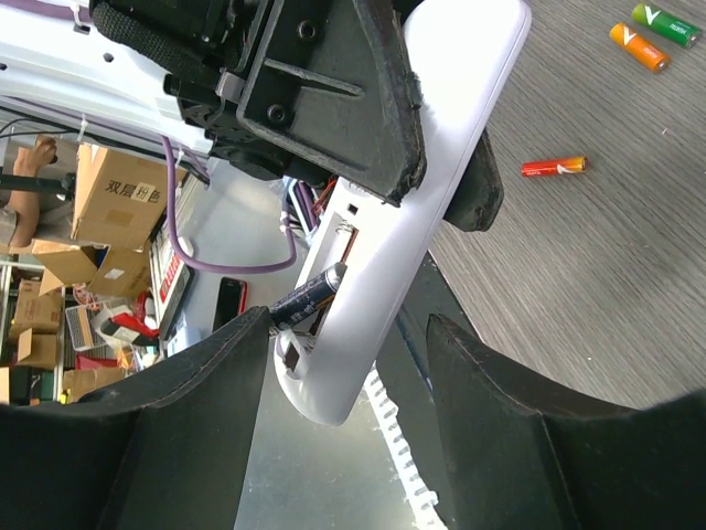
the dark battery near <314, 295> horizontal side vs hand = left
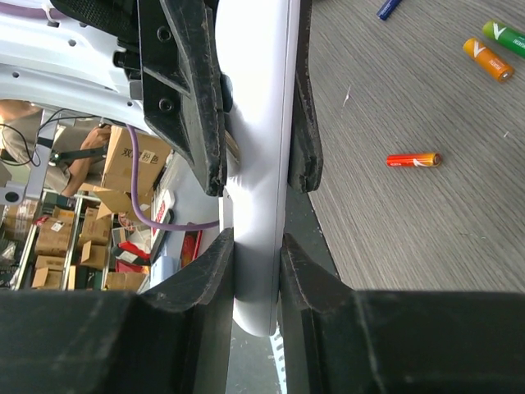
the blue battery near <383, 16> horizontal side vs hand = right
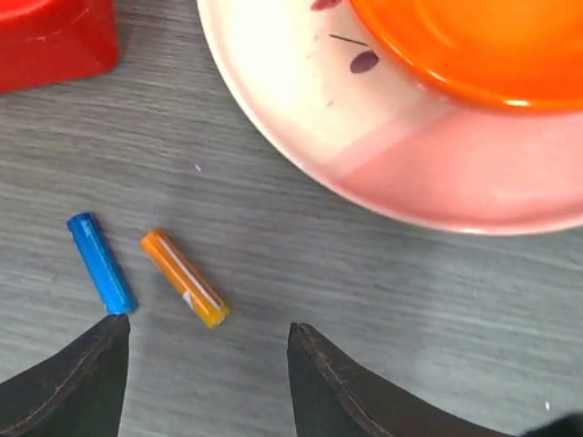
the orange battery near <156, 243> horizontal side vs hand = left
